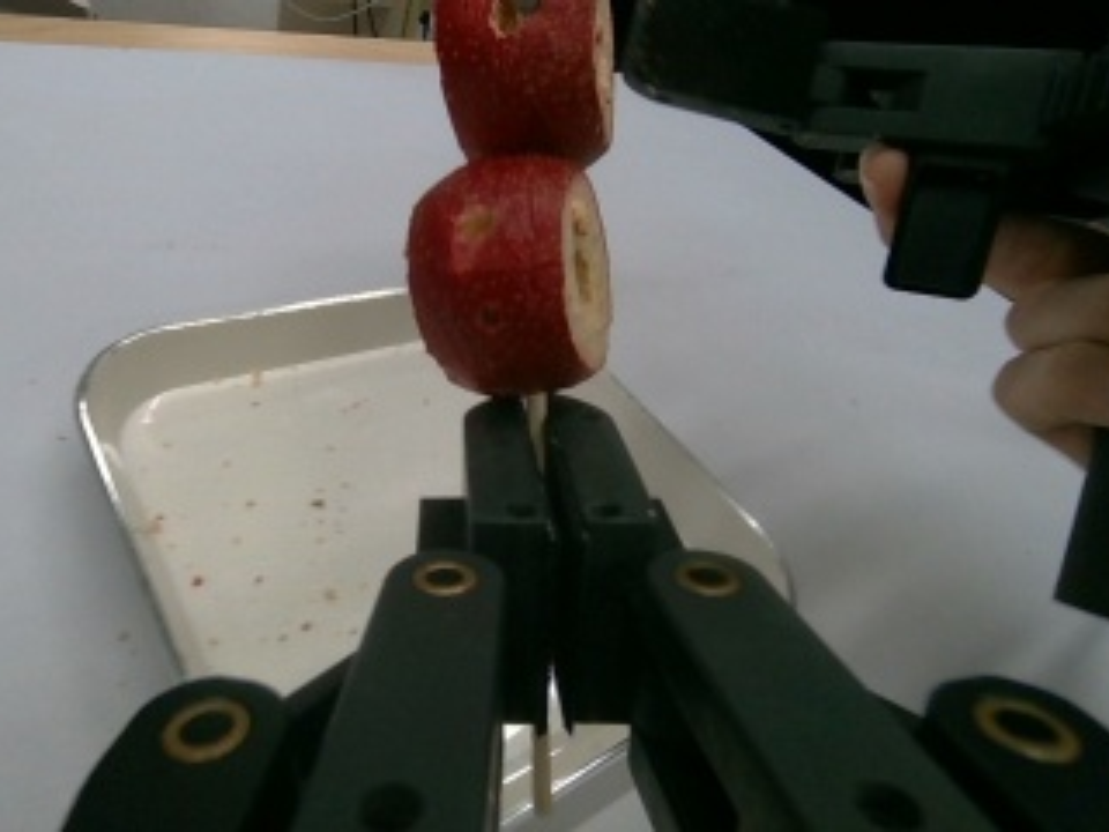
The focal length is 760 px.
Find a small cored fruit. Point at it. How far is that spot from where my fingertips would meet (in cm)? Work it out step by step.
Where the fingertips would meet: at (518, 466), depth ≈ 11.4 cm
Small cored fruit: at (507, 244), depth ≈ 8.7 cm
Forward = object depth - fingertip depth = 8.7 - 11.4 = -2.7 cm
Right of the fingertips ≈ -0.3 cm
Down from the fingertips ≈ -2.7 cm
Distance = sqrt(forward^2 + right^2 + down^2) = sqrt((-2.7)^2 + (-0.3)^2 + (-2.7)^2) = 3.8 cm
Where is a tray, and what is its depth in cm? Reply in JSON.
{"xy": [272, 417], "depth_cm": 21.3}
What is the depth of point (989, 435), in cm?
30.7
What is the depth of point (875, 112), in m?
0.153
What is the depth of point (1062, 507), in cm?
28.2
